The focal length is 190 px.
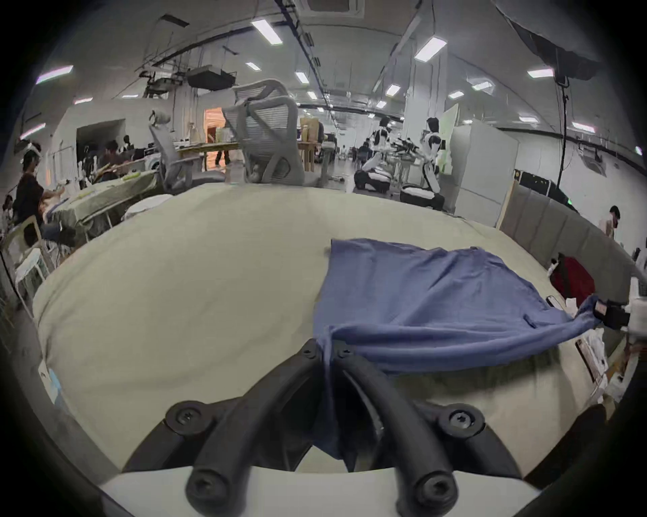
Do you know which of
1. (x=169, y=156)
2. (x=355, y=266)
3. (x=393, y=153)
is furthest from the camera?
(x=393, y=153)

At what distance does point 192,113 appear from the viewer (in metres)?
4.368

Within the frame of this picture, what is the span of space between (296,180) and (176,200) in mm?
660

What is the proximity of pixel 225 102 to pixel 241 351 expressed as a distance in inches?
297.81

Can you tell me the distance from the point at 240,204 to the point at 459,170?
10.817ft

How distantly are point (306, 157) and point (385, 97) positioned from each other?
6.548 m

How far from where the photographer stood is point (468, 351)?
0.422 ft

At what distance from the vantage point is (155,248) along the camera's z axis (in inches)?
13.82

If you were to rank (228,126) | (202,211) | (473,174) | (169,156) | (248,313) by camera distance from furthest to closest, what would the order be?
(473,174)
(169,156)
(228,126)
(202,211)
(248,313)

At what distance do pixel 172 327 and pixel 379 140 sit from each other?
12.157ft

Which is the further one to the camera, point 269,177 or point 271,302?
point 269,177

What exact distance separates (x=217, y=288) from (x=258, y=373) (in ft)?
0.534

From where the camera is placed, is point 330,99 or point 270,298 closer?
point 270,298

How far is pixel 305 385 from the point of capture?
7.4cm

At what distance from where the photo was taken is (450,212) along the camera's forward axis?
8.816 feet

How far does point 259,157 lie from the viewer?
94.6 cm

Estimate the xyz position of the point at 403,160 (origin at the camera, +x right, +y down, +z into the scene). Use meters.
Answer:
(1.511, -1.898, 3.160)

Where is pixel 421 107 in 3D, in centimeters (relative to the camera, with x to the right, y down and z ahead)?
(276.0, -429.9, 384.4)

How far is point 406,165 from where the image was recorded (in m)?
3.264

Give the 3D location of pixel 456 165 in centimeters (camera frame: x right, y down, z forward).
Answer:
(224.0, -158.9, 250.8)

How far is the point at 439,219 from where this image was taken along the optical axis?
0.809m

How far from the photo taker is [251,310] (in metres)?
0.252

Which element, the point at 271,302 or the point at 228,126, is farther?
the point at 228,126
